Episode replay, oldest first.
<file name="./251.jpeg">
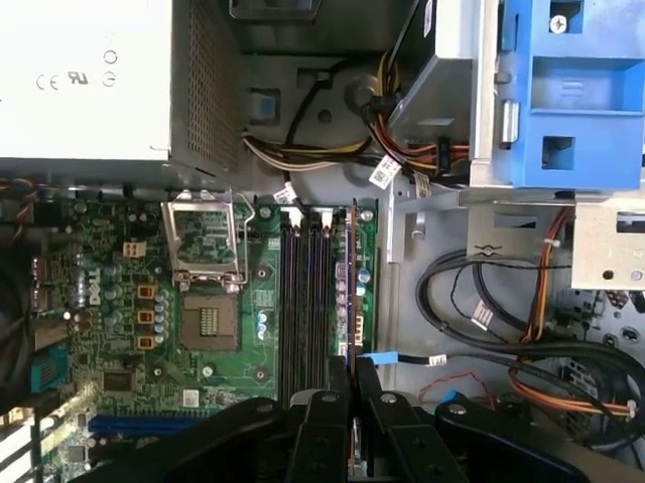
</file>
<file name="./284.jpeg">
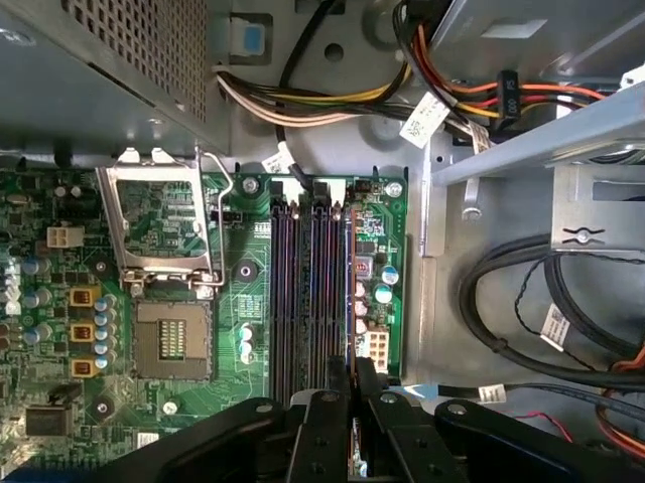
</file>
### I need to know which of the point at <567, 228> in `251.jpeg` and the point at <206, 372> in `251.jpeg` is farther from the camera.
The point at <206, 372> in `251.jpeg`

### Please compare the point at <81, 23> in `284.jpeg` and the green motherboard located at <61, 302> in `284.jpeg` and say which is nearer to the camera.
The point at <81, 23> in `284.jpeg`

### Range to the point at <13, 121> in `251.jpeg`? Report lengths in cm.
13.9 centimeters

